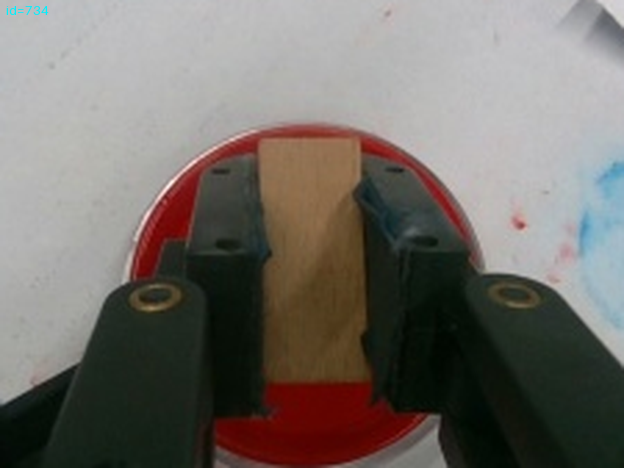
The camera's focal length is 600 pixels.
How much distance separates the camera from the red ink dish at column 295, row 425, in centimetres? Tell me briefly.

Depth: 12.4 centimetres.

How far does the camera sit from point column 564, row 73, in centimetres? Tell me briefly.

Roughly 16.3 centimetres from the viewpoint.

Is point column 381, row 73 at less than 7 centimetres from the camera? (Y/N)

N

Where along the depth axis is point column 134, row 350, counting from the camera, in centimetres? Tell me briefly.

Estimated at 6.6 centimetres.

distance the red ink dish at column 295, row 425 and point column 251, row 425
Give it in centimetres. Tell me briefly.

Around 0.9 centimetres, point to point.

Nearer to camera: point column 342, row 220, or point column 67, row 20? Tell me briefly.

Point column 342, row 220 is closer to the camera.

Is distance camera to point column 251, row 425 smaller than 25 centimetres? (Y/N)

Y

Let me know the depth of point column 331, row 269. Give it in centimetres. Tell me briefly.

Depth: 9.9 centimetres.

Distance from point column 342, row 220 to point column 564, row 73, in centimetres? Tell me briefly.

Somewhere around 9.7 centimetres.

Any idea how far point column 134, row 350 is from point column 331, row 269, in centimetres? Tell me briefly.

I'd say 4.0 centimetres.

